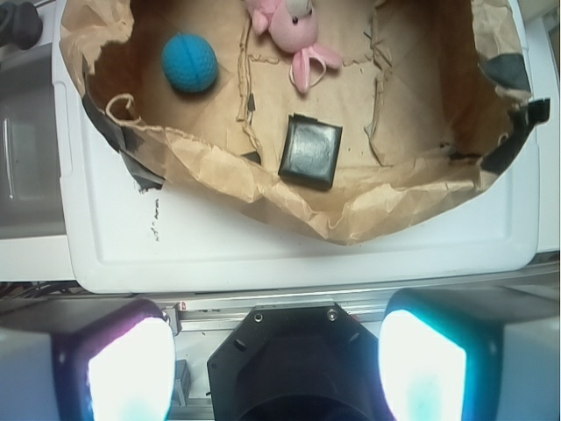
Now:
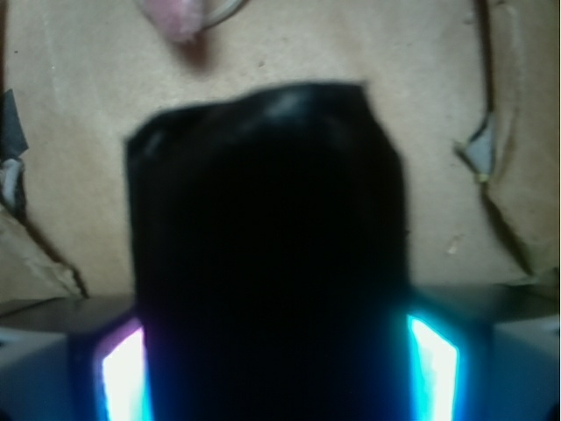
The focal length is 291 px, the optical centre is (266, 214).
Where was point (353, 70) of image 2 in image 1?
[340, 106]
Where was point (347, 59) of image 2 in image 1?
[339, 103]
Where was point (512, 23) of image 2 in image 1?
[384, 98]
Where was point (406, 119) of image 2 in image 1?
[351, 119]
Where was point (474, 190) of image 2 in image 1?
[367, 139]
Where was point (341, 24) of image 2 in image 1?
[338, 95]
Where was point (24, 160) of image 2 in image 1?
[258, 114]
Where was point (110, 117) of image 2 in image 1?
[282, 108]
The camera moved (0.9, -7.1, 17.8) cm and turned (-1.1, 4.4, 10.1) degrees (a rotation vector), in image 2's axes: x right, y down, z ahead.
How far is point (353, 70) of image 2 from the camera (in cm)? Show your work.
Match in image 1: (340, 106)
Lens distortion: small
Without the rotation = (340, 106) rotated by (1.1, -4.4, -10.1) degrees = (297, 92)
Shift in x = 297 - 353 = -56 px
Pixels from centre = 297 - 266 = 31 px
Depth = (focal length · move right - pixels from centre · move ahead) / shift = (291 · 0.9 - 31 · 17.8) / (-56) = (261.9 - 551.8) / (-56) = -289.9 / (-56) = 5.2 cm
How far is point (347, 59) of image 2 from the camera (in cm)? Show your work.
Match in image 1: (339, 103)
Lens distortion: small
Without the rotation = (339, 103) rotated by (1.1, -4.4, -10.1) degrees = (295, 89)
Shift in x = 295 - 347 = -52 px
Pixels from centre = 295 - 266 = 29 px
Depth = (focal length · move right - pixels from centre · move ahead) / shift = (291 · 0.9 - 29 · 17.8) / (-52) = (261.9 - 516.2) / (-52) = -254.3 / (-52) = 4.9 cm
